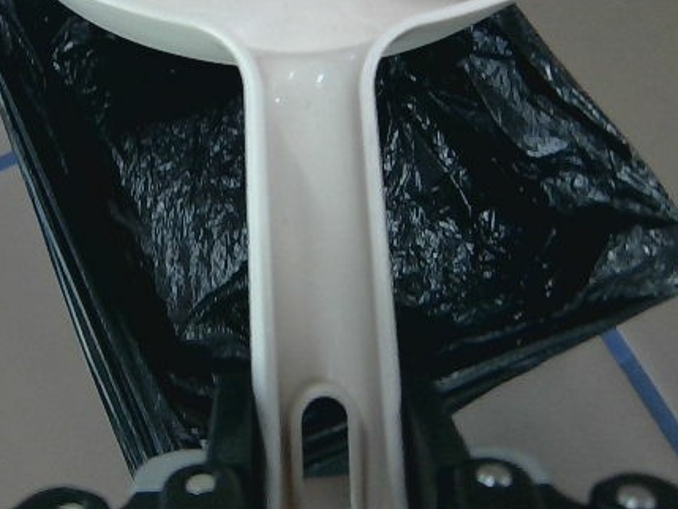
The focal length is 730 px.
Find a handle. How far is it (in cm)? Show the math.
Location: (320, 280)
Edge pixels: (250, 301), (391, 292)
Size in the image = √((391 − 250)² + (301 − 292)²) = 141 px
True size ≈ 2.8 cm
Distance = focal length × true size ÷ size in the image = 730 × 2.8 ÷ 141 = 14.5 cm
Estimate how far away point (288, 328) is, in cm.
15.1
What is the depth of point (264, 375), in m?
0.141
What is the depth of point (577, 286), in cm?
29.6
